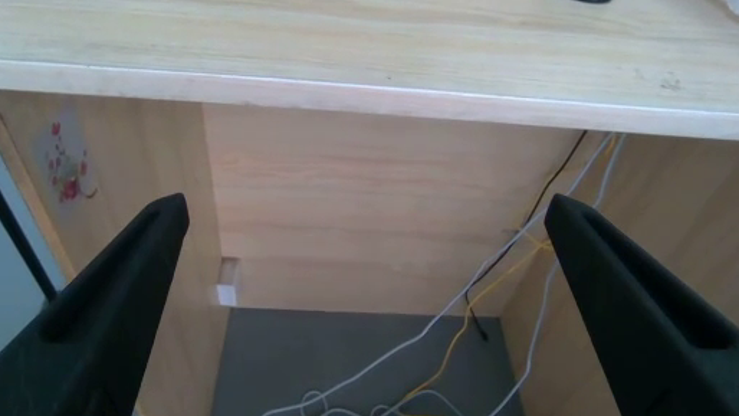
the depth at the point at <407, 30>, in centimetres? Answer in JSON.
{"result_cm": 34.6}
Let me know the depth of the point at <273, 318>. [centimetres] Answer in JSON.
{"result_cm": 119.7}
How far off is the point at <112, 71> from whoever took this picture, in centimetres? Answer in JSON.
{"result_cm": 25.8}
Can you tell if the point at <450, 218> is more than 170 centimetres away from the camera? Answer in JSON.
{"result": false}
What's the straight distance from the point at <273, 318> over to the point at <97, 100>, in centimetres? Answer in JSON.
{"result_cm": 86.6}
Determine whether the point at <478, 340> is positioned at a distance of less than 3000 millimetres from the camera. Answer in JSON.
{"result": true}
